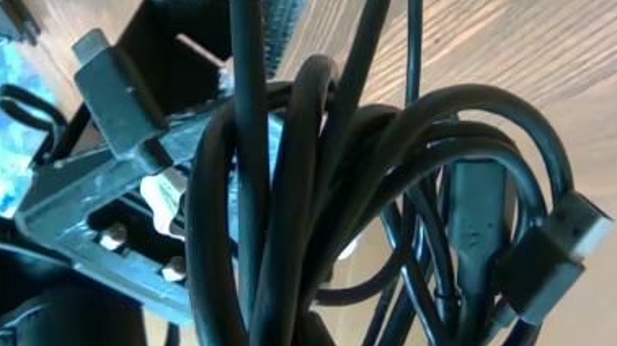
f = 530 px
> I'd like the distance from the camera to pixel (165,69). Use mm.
Approx. 219 mm
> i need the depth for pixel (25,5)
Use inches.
Approx. 19.0 in
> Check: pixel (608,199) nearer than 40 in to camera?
Yes
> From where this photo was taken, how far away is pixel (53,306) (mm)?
Approx. 232 mm
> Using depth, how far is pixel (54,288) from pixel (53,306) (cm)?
Approx. 1.2 cm
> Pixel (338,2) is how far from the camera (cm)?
Approx. 37.1 cm
